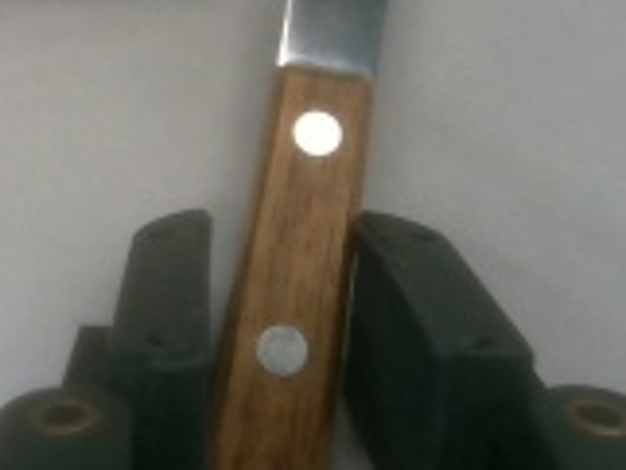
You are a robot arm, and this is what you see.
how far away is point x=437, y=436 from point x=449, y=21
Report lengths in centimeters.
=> 7.6 cm
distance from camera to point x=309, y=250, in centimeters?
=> 9.0 cm
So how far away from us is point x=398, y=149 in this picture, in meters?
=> 0.122 m
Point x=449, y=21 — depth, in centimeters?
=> 13.0 cm
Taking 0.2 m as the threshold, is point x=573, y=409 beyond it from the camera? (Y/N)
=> N
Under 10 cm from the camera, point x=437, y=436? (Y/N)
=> Y
